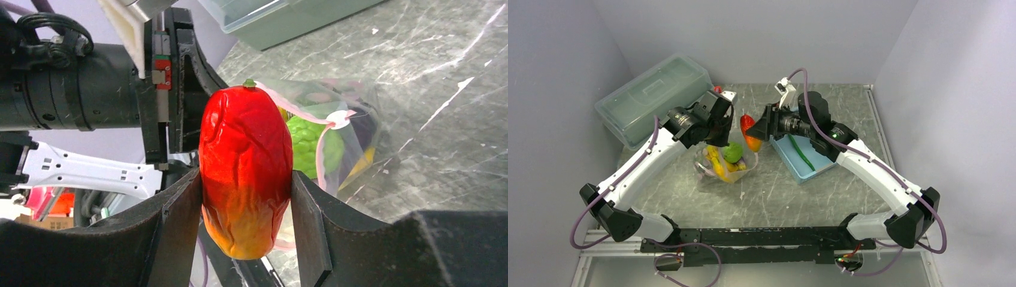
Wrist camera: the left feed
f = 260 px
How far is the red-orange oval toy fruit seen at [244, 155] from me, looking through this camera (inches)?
4.8 inches

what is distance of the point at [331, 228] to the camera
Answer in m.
0.069 metres

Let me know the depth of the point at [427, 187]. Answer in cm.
35.8 centimetres

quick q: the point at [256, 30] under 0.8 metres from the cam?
yes

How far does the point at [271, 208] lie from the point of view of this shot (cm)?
13.3 centimetres

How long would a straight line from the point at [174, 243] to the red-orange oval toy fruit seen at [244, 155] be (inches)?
1.9 inches

